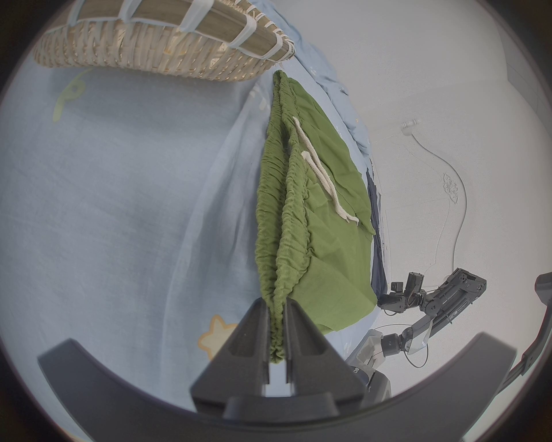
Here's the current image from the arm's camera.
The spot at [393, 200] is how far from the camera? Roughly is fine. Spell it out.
ninety centimetres
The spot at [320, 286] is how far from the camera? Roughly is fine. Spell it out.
twelve centimetres
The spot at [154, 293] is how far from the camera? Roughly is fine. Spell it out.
seven centimetres
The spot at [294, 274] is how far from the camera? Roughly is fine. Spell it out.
nine centimetres
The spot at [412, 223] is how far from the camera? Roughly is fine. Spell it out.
seventy-six centimetres
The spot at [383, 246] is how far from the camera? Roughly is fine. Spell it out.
eighty-four centimetres
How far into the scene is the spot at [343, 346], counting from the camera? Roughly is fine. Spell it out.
twenty-three centimetres
